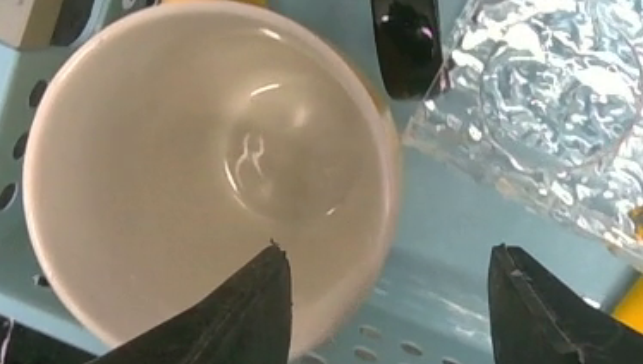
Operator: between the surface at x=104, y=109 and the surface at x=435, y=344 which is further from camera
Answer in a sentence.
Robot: Of the surface at x=104, y=109 and the surface at x=435, y=344, the one with the larger depth is the surface at x=435, y=344.
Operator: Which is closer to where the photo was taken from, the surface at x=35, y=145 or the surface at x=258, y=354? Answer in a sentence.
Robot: Looking at the surface at x=35, y=145 and the surface at x=258, y=354, what sits nearer the lens is the surface at x=258, y=354.
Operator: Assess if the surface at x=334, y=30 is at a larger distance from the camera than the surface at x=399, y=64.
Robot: yes
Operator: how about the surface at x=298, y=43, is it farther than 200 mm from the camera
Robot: no
